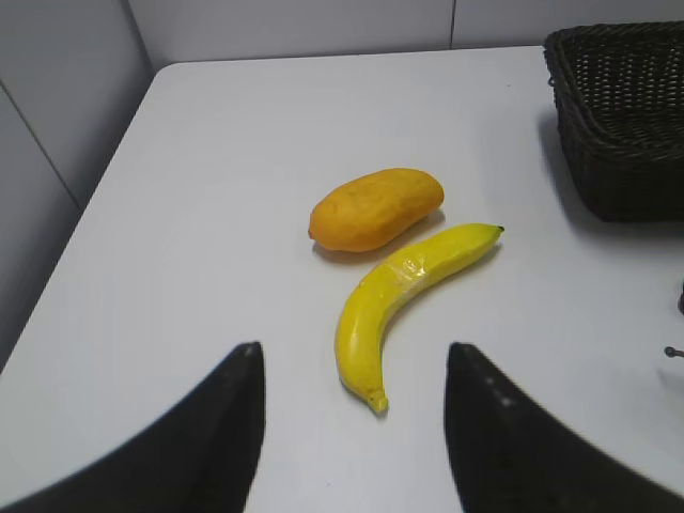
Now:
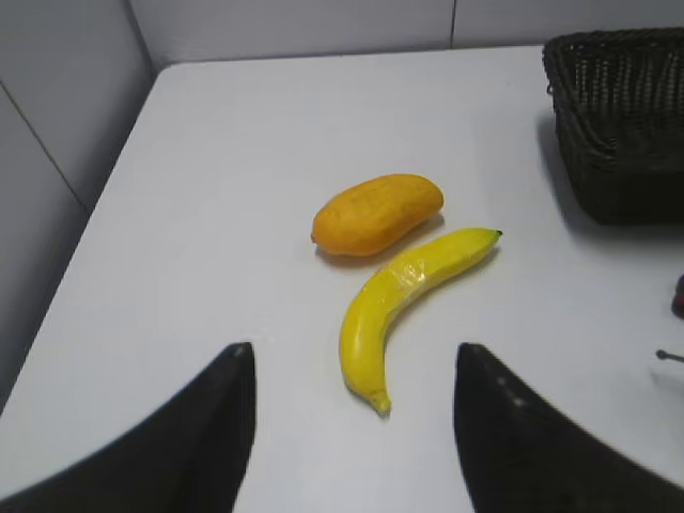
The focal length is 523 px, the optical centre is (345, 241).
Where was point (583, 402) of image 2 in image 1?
hidden
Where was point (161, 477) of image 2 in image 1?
on the gripper
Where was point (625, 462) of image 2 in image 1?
on the gripper
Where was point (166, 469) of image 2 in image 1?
on the gripper
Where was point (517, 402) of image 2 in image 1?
on the gripper
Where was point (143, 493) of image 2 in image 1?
on the gripper
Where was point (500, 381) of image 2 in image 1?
on the gripper
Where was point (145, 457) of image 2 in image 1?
on the gripper
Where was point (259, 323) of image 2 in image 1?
hidden
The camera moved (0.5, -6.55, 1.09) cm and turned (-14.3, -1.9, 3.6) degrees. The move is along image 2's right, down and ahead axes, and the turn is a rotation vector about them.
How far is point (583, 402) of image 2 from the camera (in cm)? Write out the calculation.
Match in image 1: hidden, so can't triangulate
Depth by eye ~ 36.2 cm
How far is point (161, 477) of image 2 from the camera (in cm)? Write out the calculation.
Match in image 1: it moves with the camera, so can't triangulate
Depth by eye ~ 6.8 cm
